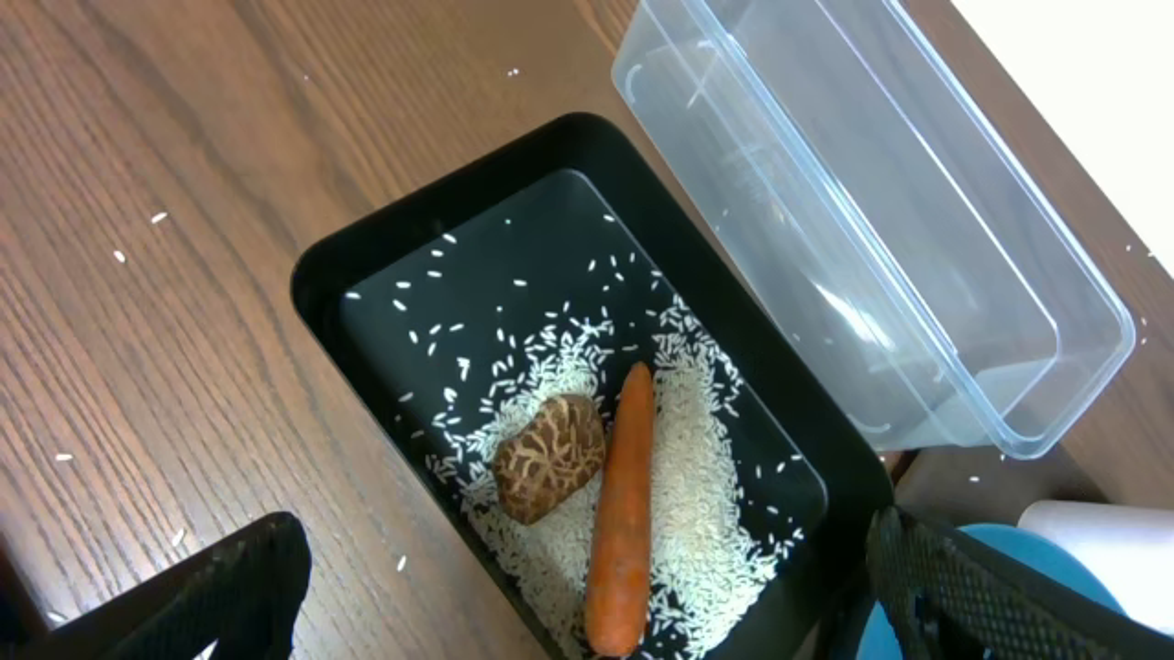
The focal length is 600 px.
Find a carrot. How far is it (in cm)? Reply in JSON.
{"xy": [620, 541], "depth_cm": 26.9}
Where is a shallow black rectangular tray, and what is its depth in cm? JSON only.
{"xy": [520, 204], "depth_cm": 33.3}
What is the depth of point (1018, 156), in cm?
49.6
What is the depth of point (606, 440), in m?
0.304
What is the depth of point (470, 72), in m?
0.352
